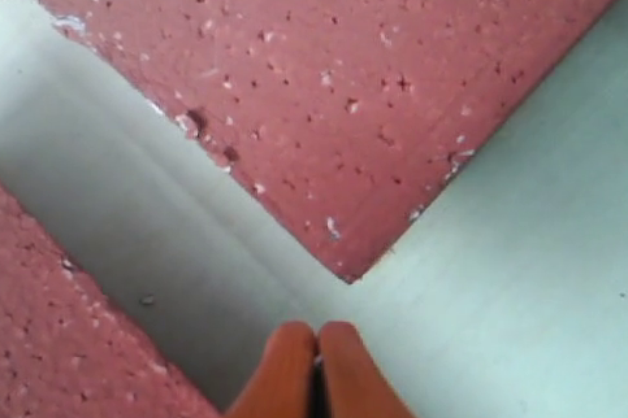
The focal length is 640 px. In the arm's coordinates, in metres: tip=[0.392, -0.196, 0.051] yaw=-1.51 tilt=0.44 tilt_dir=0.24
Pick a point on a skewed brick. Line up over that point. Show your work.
Skewed brick: at (0, 364)
Going straight down, the gripper lands at: (330, 333)
Error right in the picture ≈ -0.066 m
Error up in the picture ≈ -0.001 m
Picture right, in the arm's axes = (cos(yaw), sin(yaw)) = (cos(-1.51), sin(-1.51)) = (0.061, -0.998)
Picture up, in the arm's axes = (-sin(yaw), cos(yaw)) = (0.998, 0.061)
Move = error right × picture right + error up × picture up = -0.066 × (0.061, -0.998) + (-0.001) × (0.998, 0.061) = (-0.005, 0.066) m
Goal = tip + move = (0.392, -0.196) + (-0.005, 0.066) = (0.387, -0.130) m
Length of the move = √((-0.005)² + 0.066²) = 0.066 m
Lined up before the move (within 0.02 m)? 0.066 ≥ 0.02, so no
